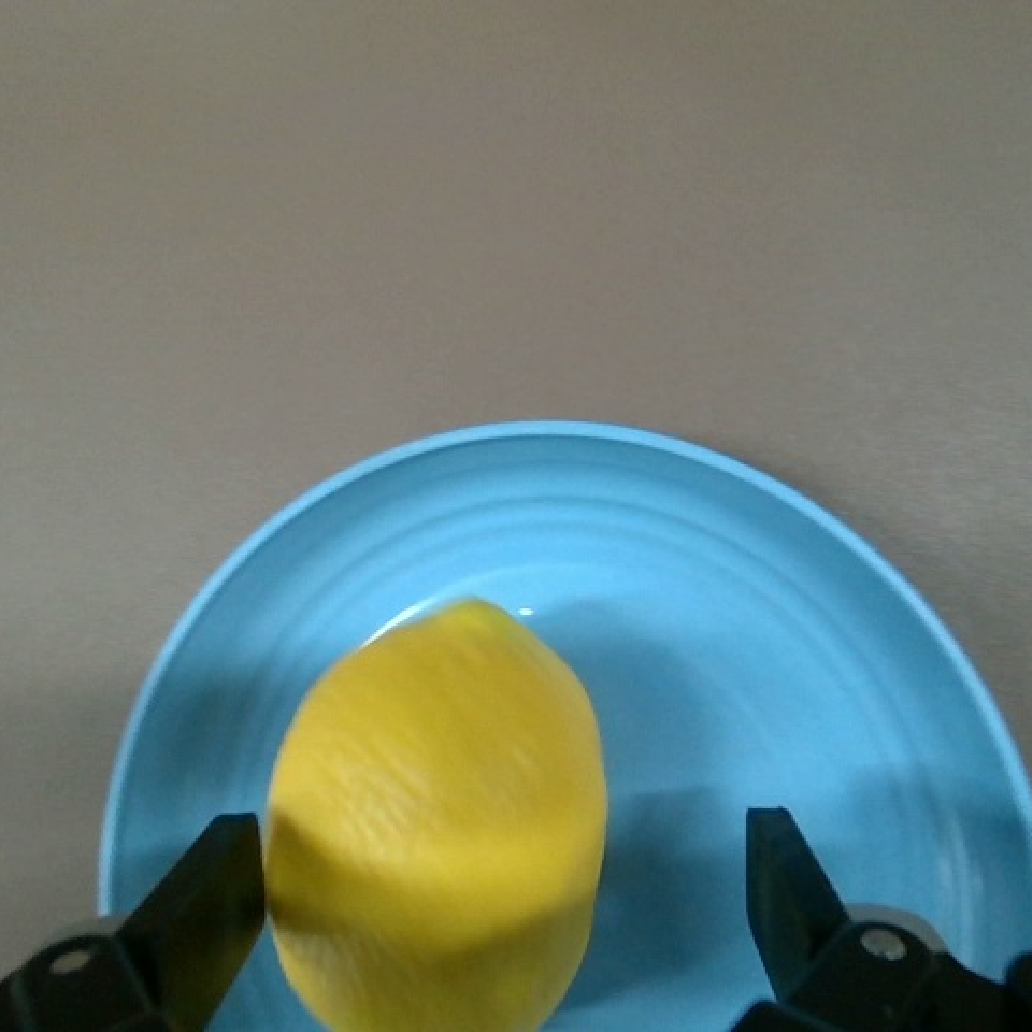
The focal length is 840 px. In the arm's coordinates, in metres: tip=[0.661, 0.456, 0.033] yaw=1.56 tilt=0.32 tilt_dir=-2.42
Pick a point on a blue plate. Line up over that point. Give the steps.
Blue plate: at (775, 648)
Spot straight below the gripper: (507, 822)
Error right in the image ≈ 0.053 m
Error up in the image ≈ 0.033 m
Image right, in the arm's axes = (cos(yaw), sin(yaw)) = (cos(1.56), sin(1.56)) = (0.011, 1.000)
Image up, in the arm's axes = (-sin(yaw), cos(yaw)) = (-1.000, 0.011)
Move = error right · image right + error up · image up = 0.053 · (0.011, 1.000) + 0.033 · (-1.000, 0.011) = (-0.032, 0.053) m
Target = tip + move = (0.661, 0.456) + (-0.032, 0.053) = (0.629, 0.509) m
Length of the move = √((-0.032)² + 0.053²) = 0.062 m
Lined up already (within 0.02 m)? 0.062 ≥ 0.02, so no
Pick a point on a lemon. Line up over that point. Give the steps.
Lemon: at (439, 807)
Spot straight below the gripper: (507, 822)
Error right in the image ≈ -0.002 m
Error up in the image ≈ 0.009 m
Image right, in the arm's axes = (cos(yaw), sin(yaw)) = (cos(1.56), sin(1.56)) = (0.011, 1.000)
Image up, in the arm's axes = (-sin(yaw), cos(yaw)) = (-1.000, 0.011)
Move = error right · image right + error up · image up = -0.002 · (0.011, 1.000) + 0.009 · (-1.000, 0.011) = (-0.009, -0.002) m
Target = tip + move = (0.661, 0.456) + (-0.009, -0.002) = (0.652, 0.454) m
Length of the move = √((-0.009)² + (-0.002)²) = 0.009 m
Lined up already (within 0.02 m)? 0.009 < 0.02, so yes
